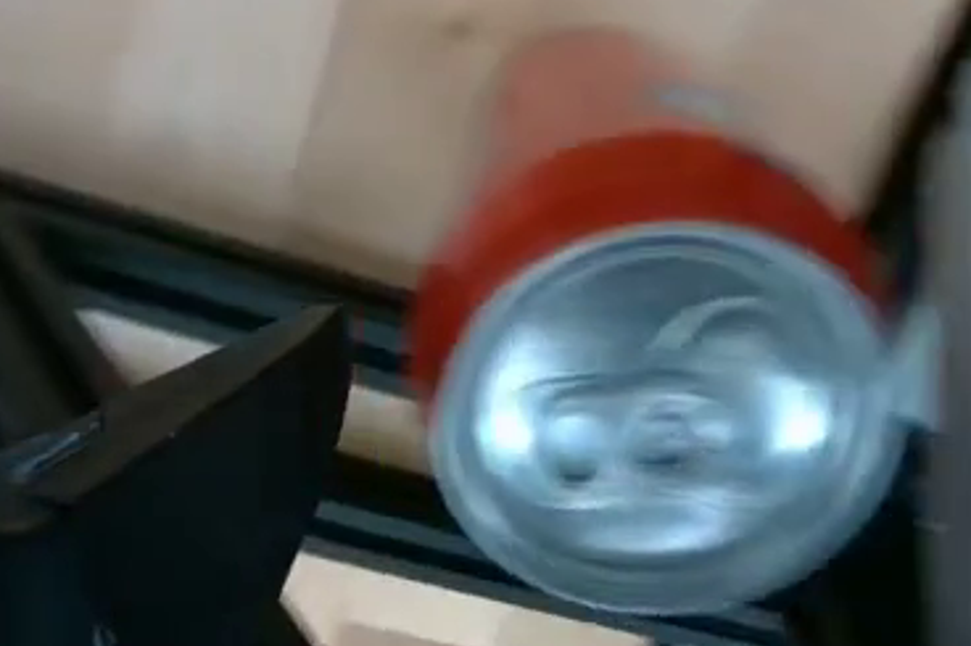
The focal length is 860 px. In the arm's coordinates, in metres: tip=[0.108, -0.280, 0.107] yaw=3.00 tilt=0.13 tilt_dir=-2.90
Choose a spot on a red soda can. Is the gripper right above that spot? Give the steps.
Red soda can: at (660, 412)
Where the gripper would land: (636, 339)
Gap right in the picture: about 0.004 m
Gap up in the picture: about -0.012 m
Picture right, in the arm's axes = (cos(yaw), sin(yaw)) = (cos(3.00), sin(3.00)) = (-0.990, 0.141)
Picture up, in the arm's axes = (-sin(yaw), cos(yaw)) = (-0.141, -0.990)
Move = gap right * picture right + gap up * picture up = 0.004 * (-0.990, 0.141) + (-0.012) * (-0.141, -0.990) = (-0.002, 0.012) m
New position = tip + move = (0.108, -0.280) + (-0.002, 0.012) = (0.106, -0.268) m
Distance to move = sqrt((-0.002)^2 + 0.012^2) = 0.012 m
Lined up (within 0.02 m)? 0.012 < 0.02, so yes
